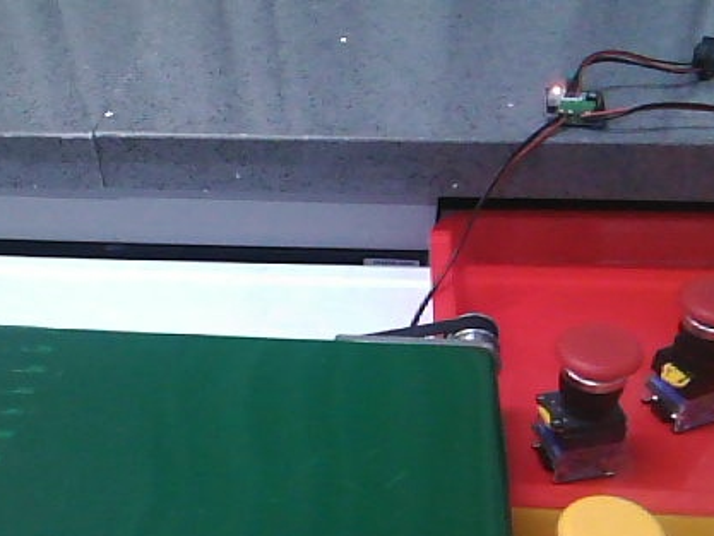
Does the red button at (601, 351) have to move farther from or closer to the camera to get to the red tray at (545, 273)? Farther.
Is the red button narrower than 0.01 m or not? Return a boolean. False
